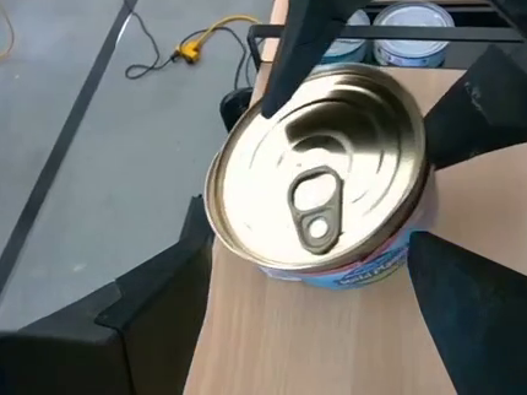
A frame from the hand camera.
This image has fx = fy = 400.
Query: how far r the fingers from the round can seen at x=315, y=200
Result: About 33 mm from the round can seen at x=315, y=200.
